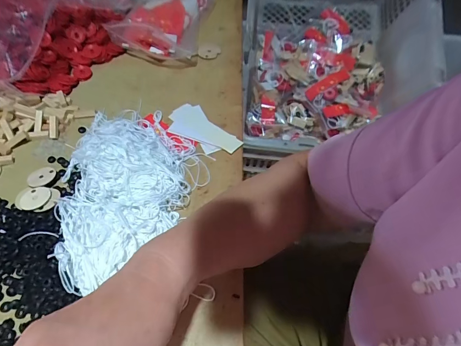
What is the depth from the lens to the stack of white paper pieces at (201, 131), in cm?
42.3
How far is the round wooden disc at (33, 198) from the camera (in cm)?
36.0
